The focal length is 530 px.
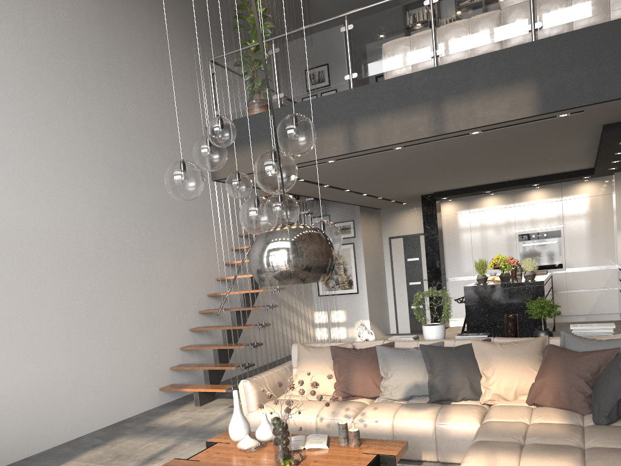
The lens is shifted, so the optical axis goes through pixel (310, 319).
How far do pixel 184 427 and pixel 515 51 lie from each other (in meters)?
4.75

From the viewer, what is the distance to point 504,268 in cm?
633

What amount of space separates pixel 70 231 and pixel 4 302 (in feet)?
3.56

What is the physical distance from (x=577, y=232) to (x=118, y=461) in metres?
7.70

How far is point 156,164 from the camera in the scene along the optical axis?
273 inches

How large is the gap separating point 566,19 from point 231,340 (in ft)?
16.6

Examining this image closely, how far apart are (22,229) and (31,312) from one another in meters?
0.82

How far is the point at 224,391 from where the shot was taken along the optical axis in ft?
20.8

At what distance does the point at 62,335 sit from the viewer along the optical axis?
556cm

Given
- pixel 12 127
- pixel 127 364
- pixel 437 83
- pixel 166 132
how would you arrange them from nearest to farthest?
pixel 437 83 < pixel 12 127 < pixel 127 364 < pixel 166 132

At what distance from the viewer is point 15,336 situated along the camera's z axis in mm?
5106

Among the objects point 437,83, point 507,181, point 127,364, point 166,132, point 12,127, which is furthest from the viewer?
point 507,181

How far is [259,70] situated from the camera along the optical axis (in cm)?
568

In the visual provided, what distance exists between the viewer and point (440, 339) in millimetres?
4739

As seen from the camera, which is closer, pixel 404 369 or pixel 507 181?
pixel 404 369

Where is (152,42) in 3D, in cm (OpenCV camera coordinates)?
(-207, -364, 697)

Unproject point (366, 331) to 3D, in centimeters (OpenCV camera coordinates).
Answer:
(56, 12, 534)

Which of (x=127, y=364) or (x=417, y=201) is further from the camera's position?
(x=417, y=201)

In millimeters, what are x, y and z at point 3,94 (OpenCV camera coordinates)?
(-2955, -2165, 5107)

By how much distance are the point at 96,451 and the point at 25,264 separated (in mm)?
1968

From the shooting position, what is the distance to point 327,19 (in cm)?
526

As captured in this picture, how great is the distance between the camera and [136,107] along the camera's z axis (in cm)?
666

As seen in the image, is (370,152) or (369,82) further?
(369,82)
